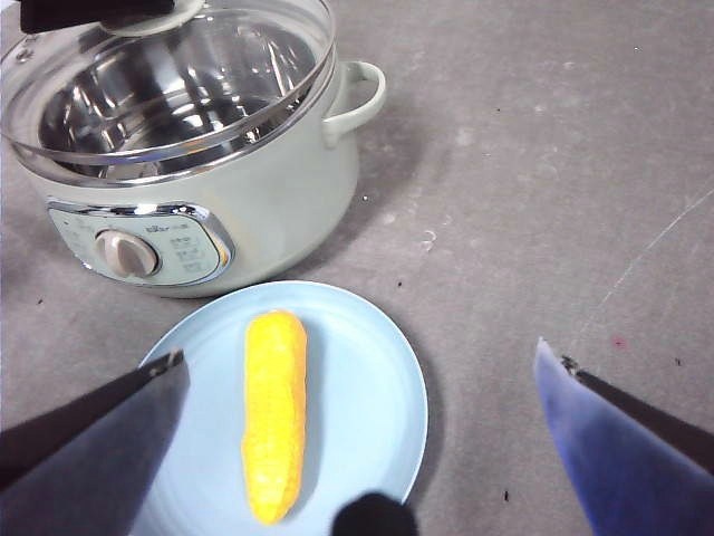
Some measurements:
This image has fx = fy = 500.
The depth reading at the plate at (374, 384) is 34.0 cm.
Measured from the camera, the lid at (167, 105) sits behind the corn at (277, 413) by 15.6 cm.
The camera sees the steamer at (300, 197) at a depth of 35.2 cm.
